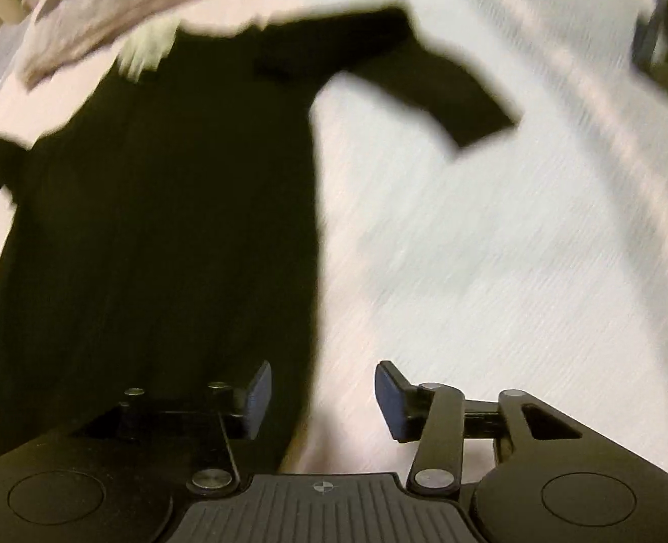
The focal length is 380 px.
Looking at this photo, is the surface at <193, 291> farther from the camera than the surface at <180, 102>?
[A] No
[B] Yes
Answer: A
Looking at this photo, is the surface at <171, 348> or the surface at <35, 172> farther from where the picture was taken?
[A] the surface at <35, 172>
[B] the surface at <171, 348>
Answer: A
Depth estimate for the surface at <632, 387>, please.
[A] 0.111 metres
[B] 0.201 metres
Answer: B
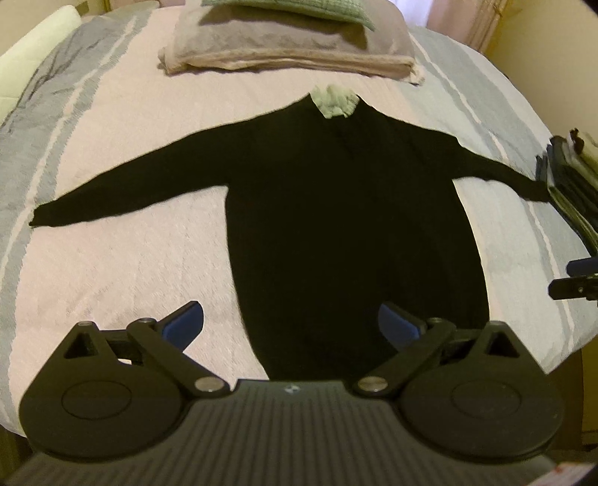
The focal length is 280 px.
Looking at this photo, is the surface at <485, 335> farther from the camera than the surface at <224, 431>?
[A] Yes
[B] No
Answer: A
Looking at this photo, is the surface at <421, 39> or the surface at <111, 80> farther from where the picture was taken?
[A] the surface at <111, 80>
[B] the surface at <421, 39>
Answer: B
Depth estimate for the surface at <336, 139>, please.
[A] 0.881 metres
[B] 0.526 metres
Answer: B
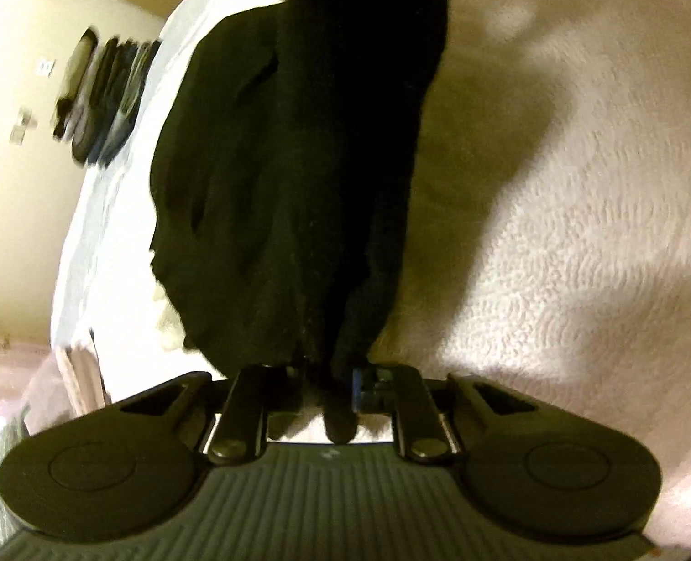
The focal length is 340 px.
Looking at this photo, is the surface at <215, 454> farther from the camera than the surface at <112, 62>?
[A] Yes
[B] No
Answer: B
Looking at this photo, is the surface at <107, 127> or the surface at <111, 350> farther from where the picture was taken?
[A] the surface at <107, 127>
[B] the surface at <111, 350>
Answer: A
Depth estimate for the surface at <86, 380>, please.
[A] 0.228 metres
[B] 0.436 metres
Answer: B
